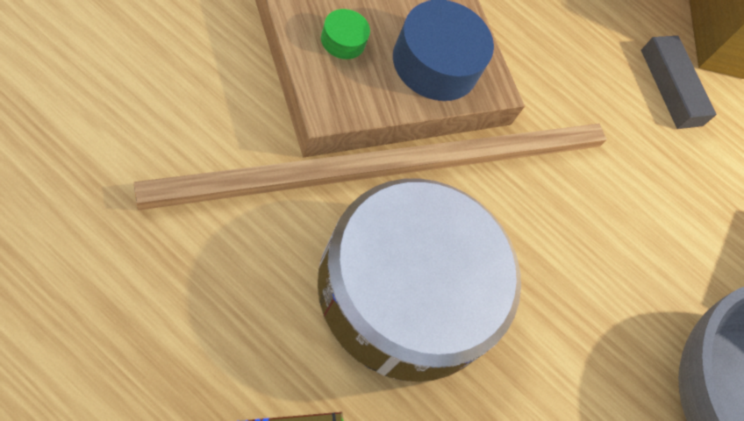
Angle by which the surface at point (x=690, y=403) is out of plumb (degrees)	16
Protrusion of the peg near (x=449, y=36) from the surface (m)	0.021
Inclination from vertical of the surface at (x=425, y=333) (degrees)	90
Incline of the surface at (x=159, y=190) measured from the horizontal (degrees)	0
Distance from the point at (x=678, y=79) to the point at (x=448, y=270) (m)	0.205
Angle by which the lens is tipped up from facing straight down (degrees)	29
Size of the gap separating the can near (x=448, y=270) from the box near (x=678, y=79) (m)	0.153
